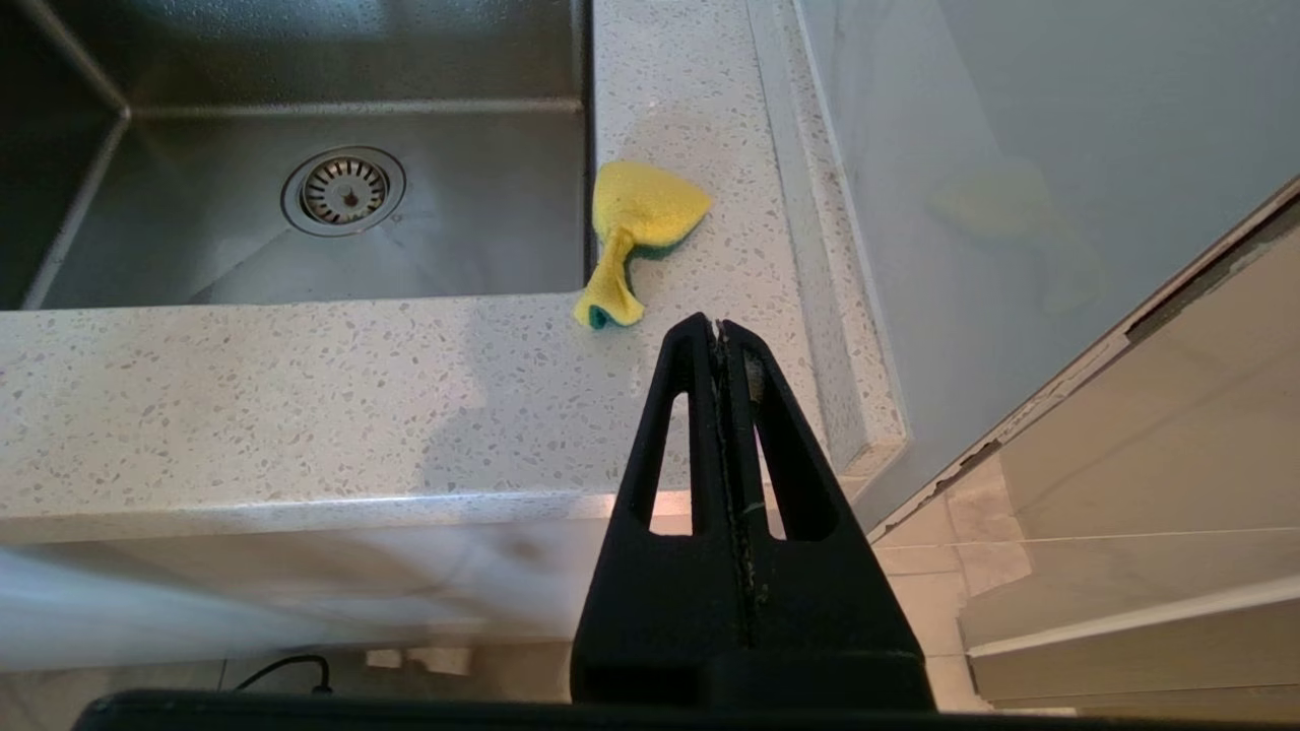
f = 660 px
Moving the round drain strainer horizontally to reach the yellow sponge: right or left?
Right

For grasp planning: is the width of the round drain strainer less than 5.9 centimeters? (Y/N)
N

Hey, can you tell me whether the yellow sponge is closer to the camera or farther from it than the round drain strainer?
Closer

